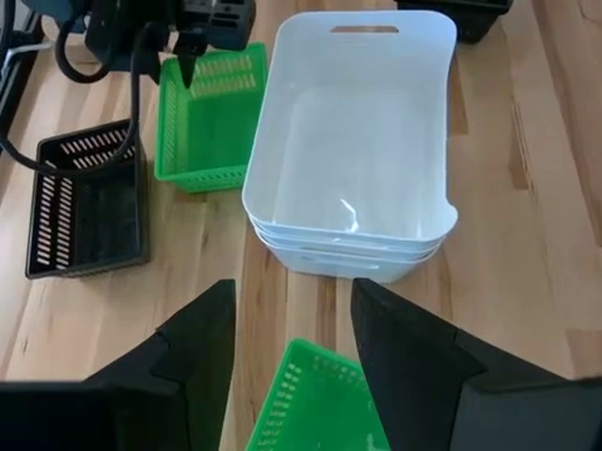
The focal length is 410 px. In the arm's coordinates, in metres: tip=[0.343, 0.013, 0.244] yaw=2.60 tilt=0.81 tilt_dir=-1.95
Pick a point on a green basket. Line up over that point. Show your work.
Green basket: at (317, 415)
Going straight down, the gripper lands at: (327, 380)
Error right in the image ~ -0.009 m
Error up in the image ~ -0.025 m
Image right, in the arm's axes = (cos(yaw), sin(yaw)) = (cos(2.60), sin(2.60)) = (-0.857, 0.516)
Image up, in the arm's axes = (-sin(yaw), cos(yaw)) = (-0.516, -0.857)
Move = error right * image right + error up * image up = -0.009 * (-0.857, 0.516) + (-0.025) * (-0.516, -0.857) = (0.021, 0.017) m
New position = tip + move = (0.343, 0.013) + (0.021, 0.017) = (0.364, 0.030) m
Distance to move = sqrt(0.021**2 + 0.017**2) = 0.027 m
Lined up before moving (within 0.02 m)? 0.027 >= 0.02, so no
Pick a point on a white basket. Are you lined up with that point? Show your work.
White basket: at (346, 181)
Going straight down, the gripper lands at: (327, 380)
Error right in the image ~ 0.033 m
Error up in the image ~ 0.181 m
Image right, in the arm's axes = (cos(yaw), sin(yaw)) = (cos(2.60), sin(2.60)) = (-0.857, 0.516)
Image up, in the arm's axes = (-sin(yaw), cos(yaw)) = (-0.516, -0.857)
Move = error right * image right + error up * image up = 0.033 * (-0.857, 0.516) + 0.181 * (-0.516, -0.857) = (-0.122, -0.138) m
New position = tip + move = (0.343, 0.013) + (-0.122, -0.138) = (0.221, -0.125) m
Distance to move = sqrt((-0.122)**2 + (-0.138)**2) = 0.184 m
Lined up (within 0.02 m)? 0.184 >= 0.02, so no
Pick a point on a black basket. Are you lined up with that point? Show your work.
Black basket: at (89, 226)
Going straight down, the gripper lands at: (327, 380)
Error right in the image ~ -0.239 m
Error up in the image ~ 0.160 m
Image right, in the arm's axes = (cos(yaw), sin(yaw)) = (cos(2.60), sin(2.60)) = (-0.857, 0.516)
Image up, in the arm's axes = (-sin(yaw), cos(yaw)) = (-0.516, -0.857)
Move = error right * image right + error up * image up = -0.239 * (-0.857, 0.516) + 0.160 * (-0.516, -0.857) = (0.122, -0.260) m
New position = tip + move = (0.343, 0.013) + (0.122, -0.260) = (0.465, -0.247) m
Distance to move = sqrt(0.122**2 + (-0.260)**2) = 0.287 m
Lined up (within 0.02 m)? 0.287 >= 0.02, so no
